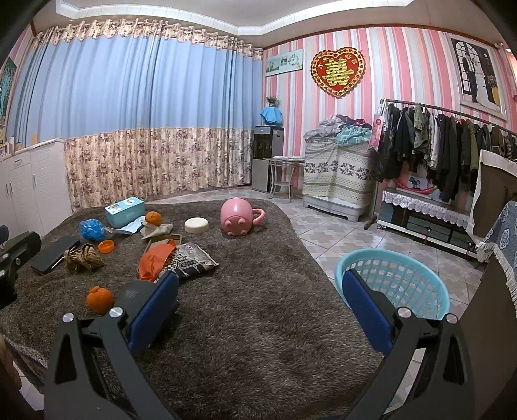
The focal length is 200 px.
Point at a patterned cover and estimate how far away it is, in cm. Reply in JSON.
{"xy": [336, 174], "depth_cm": 200.4}
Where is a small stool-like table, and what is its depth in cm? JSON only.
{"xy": [281, 183], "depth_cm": 282.9}
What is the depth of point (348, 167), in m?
1.885
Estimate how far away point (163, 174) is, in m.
2.440
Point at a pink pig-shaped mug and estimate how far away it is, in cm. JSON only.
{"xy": [239, 218], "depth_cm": 43.4}
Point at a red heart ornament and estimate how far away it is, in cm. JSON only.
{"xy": [338, 72], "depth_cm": 204.8}
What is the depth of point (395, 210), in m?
1.687
